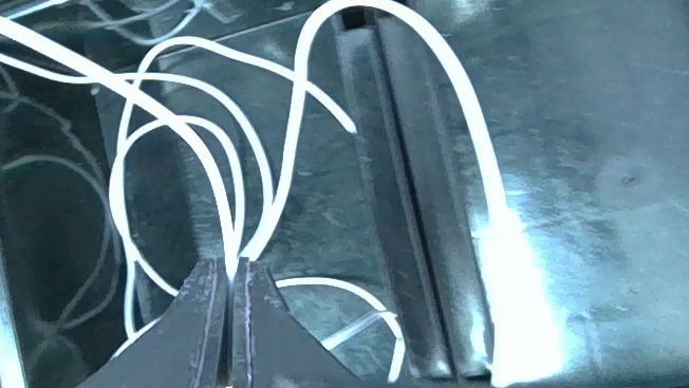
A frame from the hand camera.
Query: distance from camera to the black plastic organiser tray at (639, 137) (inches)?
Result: 8.9 in
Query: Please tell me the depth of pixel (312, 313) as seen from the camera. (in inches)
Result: 9.5 in
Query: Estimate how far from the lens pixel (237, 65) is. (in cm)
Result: 24.1 cm
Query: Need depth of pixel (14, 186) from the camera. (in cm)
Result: 18.7 cm
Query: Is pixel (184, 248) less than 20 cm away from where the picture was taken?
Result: nope
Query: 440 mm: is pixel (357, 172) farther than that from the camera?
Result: nope
